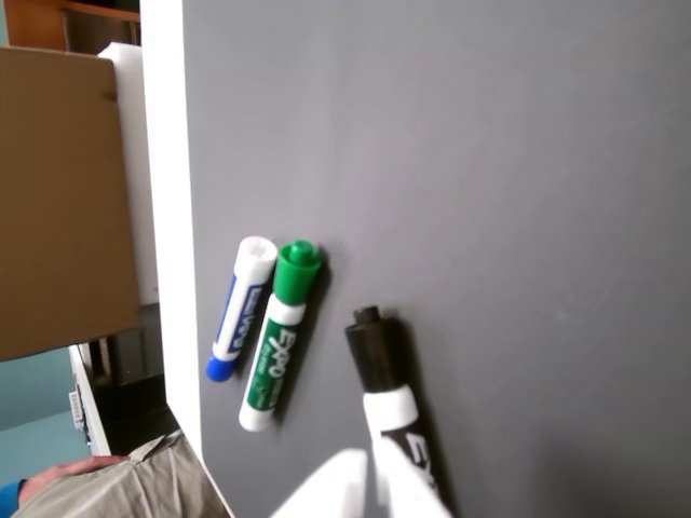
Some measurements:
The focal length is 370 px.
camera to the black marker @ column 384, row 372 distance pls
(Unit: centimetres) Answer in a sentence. The black marker @ column 384, row 372 is at a depth of 11.8 centimetres.
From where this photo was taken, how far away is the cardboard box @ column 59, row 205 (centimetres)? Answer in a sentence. The cardboard box @ column 59, row 205 appears at a camera distance of 54.4 centimetres.
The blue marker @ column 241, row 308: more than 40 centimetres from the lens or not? nope
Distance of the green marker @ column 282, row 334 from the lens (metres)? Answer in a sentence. In this image, the depth of the green marker @ column 282, row 334 is roughly 0.169 metres.
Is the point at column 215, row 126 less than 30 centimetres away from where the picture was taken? yep
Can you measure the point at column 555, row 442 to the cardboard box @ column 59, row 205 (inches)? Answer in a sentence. The 3D distance between the point at column 555, row 442 and the cardboard box @ column 59, row 205 comes to 26.0 inches.
